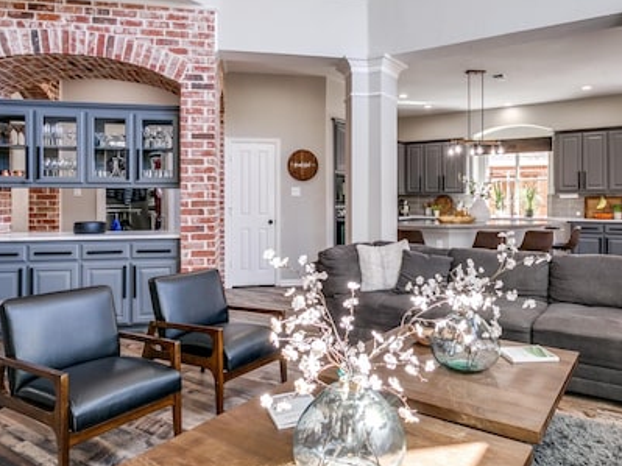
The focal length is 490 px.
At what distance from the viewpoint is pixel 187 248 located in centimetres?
479

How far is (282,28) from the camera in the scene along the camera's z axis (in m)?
5.02

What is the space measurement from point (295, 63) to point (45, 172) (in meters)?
2.77

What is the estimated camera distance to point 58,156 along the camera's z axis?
16.3 ft

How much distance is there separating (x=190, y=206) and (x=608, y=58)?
5.19 m

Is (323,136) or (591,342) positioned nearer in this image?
(591,342)

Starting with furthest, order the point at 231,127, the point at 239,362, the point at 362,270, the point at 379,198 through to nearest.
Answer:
1. the point at 231,127
2. the point at 379,198
3. the point at 362,270
4. the point at 239,362

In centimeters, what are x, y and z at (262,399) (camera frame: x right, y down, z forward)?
(-15, 53, 161)

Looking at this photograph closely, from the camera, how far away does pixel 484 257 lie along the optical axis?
397cm

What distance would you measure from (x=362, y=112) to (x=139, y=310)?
9.81ft

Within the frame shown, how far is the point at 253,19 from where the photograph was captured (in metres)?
4.94

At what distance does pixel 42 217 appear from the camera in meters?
6.27

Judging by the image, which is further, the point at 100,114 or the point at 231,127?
the point at 231,127

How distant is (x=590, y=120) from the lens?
25.3 feet

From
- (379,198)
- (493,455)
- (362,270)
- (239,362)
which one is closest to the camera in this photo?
(493,455)

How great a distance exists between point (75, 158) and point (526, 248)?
5.10 m

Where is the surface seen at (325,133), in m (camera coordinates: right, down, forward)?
(0.22, -1.45, 6.99)

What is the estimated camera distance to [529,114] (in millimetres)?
8342

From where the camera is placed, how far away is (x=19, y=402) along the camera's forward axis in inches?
94.5

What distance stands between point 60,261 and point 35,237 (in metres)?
0.32

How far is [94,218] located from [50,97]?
165 cm

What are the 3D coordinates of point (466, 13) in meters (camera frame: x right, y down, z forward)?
(1.50, -2.11, 4.46)

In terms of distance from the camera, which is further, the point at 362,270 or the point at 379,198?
the point at 379,198
